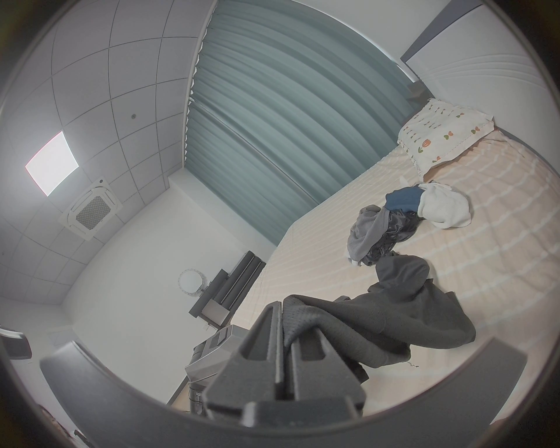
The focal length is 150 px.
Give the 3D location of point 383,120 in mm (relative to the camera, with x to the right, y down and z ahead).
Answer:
(954, -956, 1043)

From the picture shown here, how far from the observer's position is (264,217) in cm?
289.3

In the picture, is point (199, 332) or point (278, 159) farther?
point (199, 332)

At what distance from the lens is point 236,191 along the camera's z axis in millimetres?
2741

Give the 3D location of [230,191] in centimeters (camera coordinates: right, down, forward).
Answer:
(-95.7, -64.1, 284.3)

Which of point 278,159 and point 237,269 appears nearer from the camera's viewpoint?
point 278,159

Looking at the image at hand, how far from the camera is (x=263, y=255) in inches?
126.41

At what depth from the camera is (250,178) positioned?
234.8 cm

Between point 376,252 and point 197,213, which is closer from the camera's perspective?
point 376,252

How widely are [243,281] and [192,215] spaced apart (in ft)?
6.039

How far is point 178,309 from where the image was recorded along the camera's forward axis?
2359 mm

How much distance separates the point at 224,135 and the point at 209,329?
347.7 cm

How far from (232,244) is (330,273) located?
2.873 metres

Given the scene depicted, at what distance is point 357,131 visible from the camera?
1.238 metres

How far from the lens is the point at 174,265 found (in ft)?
8.584

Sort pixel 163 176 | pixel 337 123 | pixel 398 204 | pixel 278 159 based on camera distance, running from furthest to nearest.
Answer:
pixel 163 176, pixel 278 159, pixel 337 123, pixel 398 204

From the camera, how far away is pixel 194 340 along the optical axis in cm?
224.8

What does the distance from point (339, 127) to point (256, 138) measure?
1.052m

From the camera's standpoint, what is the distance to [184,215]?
9.932 feet

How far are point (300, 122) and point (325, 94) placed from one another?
0.398 m

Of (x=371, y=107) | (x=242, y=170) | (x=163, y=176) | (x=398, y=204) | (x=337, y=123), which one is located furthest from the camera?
(x=163, y=176)

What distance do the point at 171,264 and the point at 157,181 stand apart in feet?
5.650

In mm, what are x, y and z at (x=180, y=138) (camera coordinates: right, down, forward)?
(-1859, -1609, 2283)
